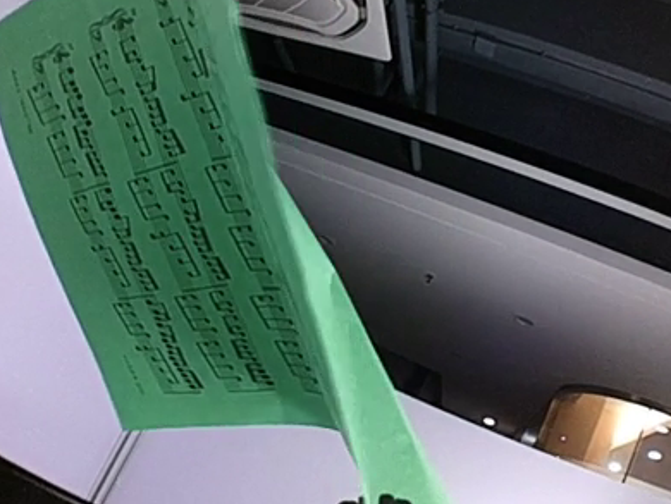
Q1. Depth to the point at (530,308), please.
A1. Roughly 3118 mm.

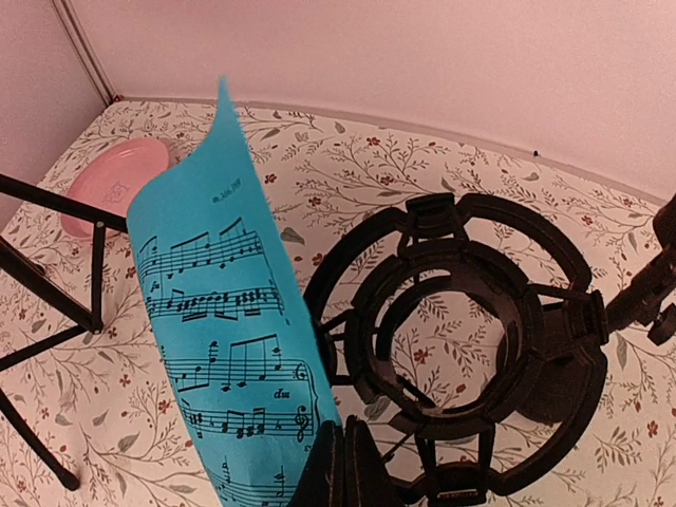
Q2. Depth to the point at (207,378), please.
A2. Roughly 117 mm.

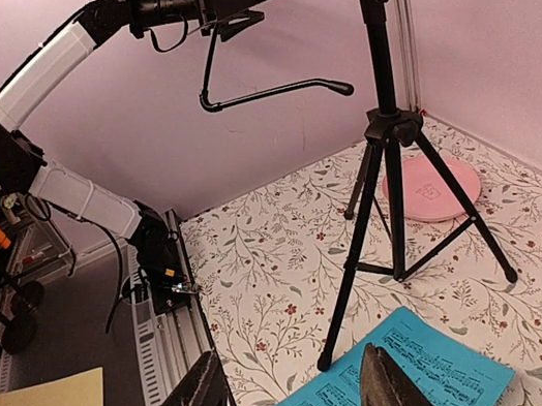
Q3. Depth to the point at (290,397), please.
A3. Roughly 420 mm.

